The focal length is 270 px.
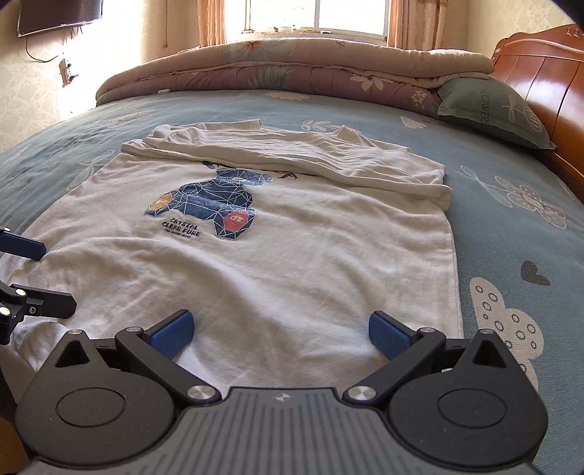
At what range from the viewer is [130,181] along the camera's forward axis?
28.0 centimetres

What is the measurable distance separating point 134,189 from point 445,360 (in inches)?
12.18

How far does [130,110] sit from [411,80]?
37.11 inches

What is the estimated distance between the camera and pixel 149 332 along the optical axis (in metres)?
0.093

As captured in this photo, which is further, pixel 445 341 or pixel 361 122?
pixel 361 122

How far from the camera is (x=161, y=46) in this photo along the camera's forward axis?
6.064 feet

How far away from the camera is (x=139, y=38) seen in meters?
1.566

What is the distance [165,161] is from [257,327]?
10.96 inches

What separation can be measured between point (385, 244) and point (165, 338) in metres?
0.167

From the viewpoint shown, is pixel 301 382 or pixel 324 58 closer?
pixel 301 382

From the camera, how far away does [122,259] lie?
176 millimetres

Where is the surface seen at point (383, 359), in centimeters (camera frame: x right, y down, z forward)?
(5.3, 5.6, 12.7)

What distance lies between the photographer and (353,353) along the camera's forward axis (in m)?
0.131

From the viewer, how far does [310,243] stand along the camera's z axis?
0.198 meters

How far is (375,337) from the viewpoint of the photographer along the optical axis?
13.0 cm

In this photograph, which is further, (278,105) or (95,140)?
(278,105)

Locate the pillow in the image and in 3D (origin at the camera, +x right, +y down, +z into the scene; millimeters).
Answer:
(489,110), at (617, -419, 550)

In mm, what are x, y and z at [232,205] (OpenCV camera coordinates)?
(-44, -41, 237)
